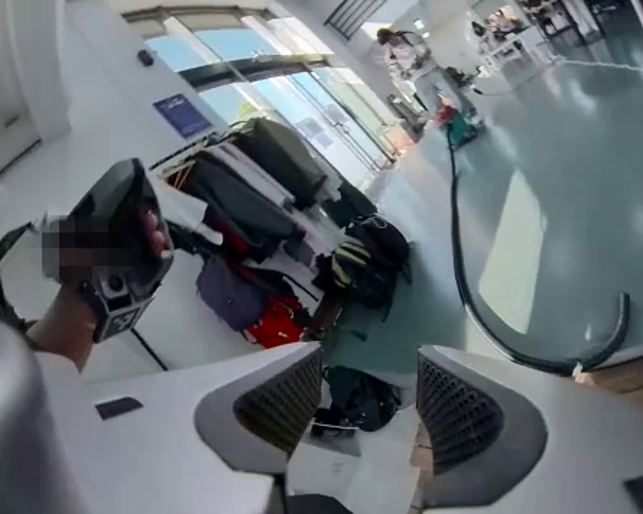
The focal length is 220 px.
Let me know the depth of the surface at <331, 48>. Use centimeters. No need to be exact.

350cm

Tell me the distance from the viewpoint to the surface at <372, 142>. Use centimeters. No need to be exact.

360cm

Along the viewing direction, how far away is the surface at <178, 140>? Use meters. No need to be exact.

1.41m

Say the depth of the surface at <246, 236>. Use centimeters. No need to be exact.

114cm

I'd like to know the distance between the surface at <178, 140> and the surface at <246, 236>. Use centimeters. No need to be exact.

104cm

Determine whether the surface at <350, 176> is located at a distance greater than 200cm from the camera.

Yes

